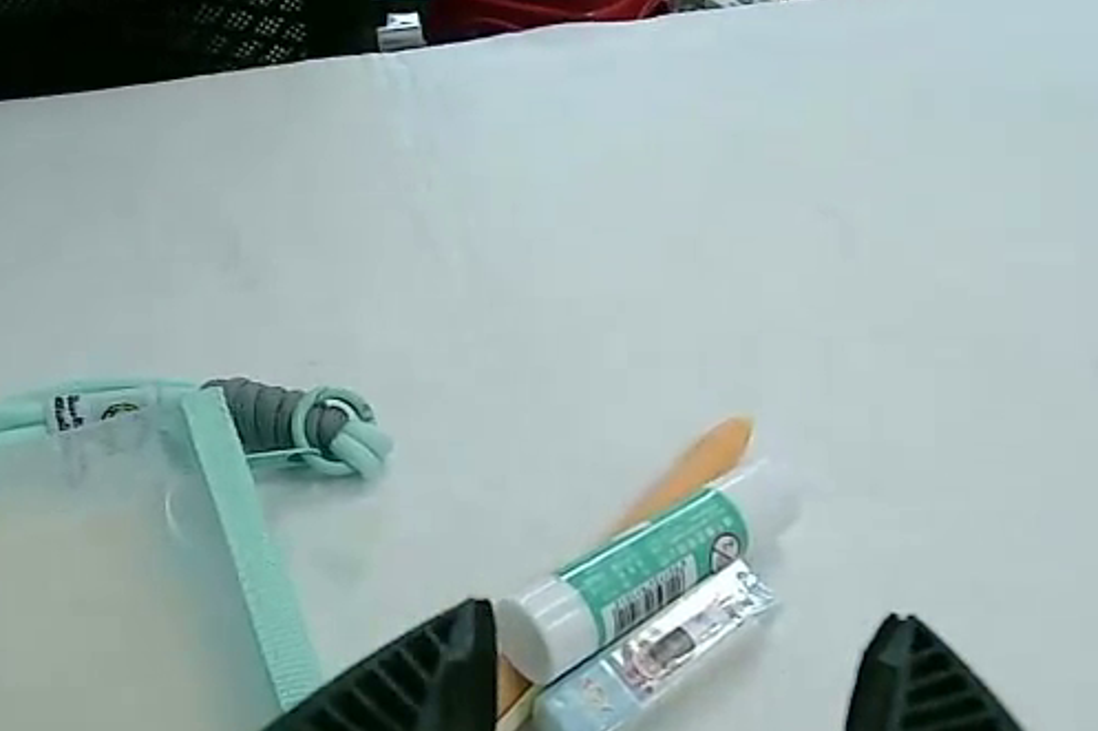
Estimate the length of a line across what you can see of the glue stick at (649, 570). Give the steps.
Real span ≈ 1.8 cm
Edge pixels: (628, 532), (668, 603)
Span in the image = √((668 - 628)² + (603 - 532)²) = 81 px
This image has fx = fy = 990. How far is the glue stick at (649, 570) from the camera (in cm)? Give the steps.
Distance from the camera = focal length × real span / span in the image = 990 × 1.8 / 81 = 22.0 cm
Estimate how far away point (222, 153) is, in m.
0.352
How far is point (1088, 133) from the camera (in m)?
0.374
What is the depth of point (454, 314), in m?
0.303
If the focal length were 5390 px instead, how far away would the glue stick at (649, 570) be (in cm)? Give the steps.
Distance from the camera = focal length × real span / span in the image = 5390 × 1.8 / 81 = 119.8 cm
